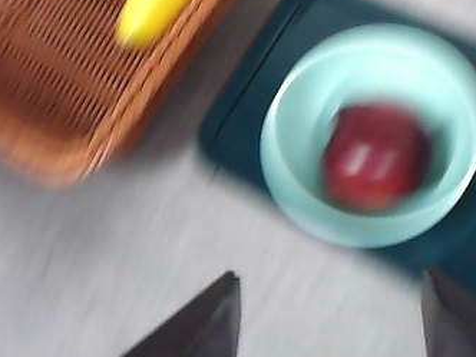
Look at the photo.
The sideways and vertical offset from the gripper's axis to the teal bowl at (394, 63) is 1.5 in to the right and 1.0 in down.
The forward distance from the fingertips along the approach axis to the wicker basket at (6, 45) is 14.2 in.
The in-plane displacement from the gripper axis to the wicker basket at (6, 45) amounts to 9.2 in to the left and 1.4 in down.
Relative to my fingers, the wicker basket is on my left.
